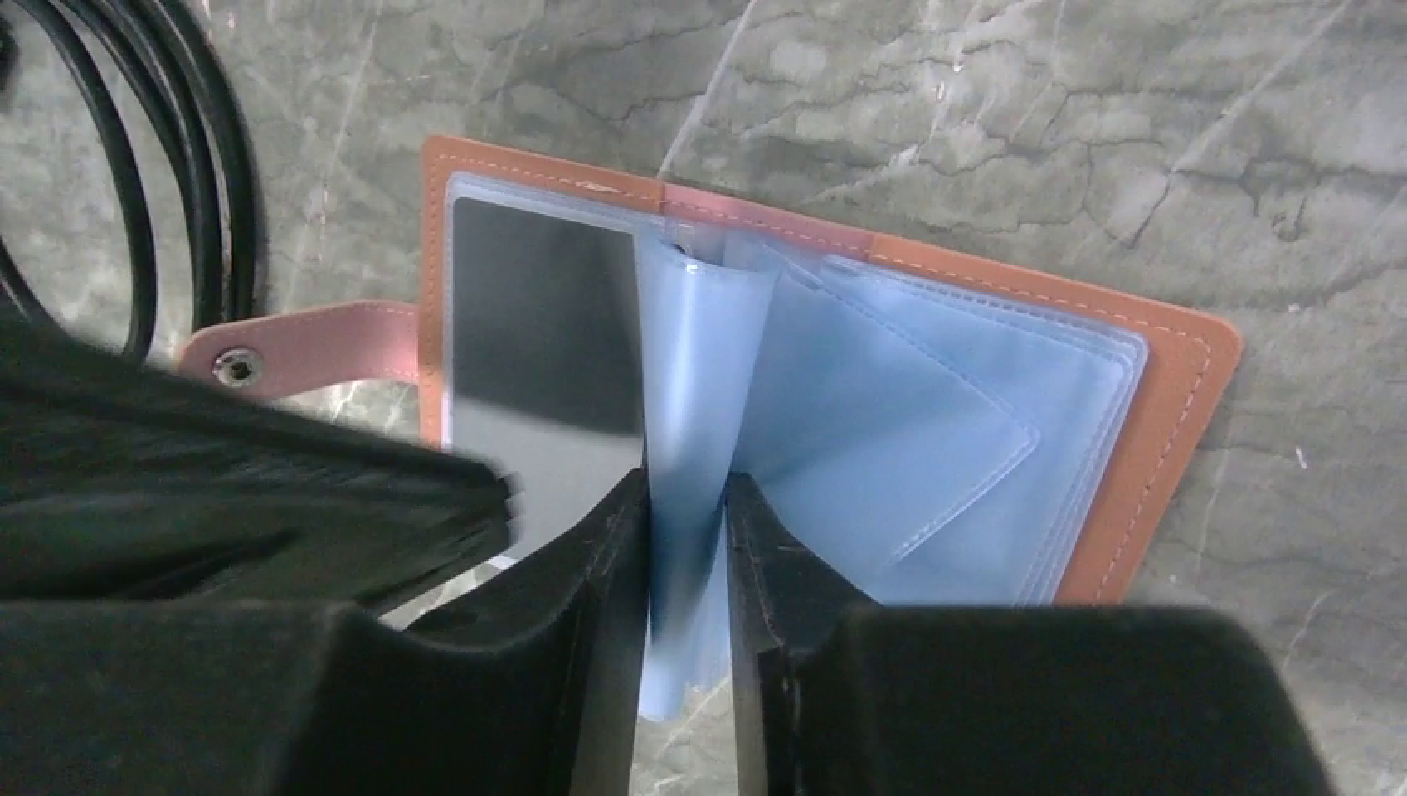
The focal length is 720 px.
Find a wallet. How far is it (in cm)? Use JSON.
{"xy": [954, 402], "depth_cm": 13.0}
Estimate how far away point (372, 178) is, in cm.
17.2
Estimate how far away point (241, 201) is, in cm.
18.7
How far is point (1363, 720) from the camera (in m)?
0.124
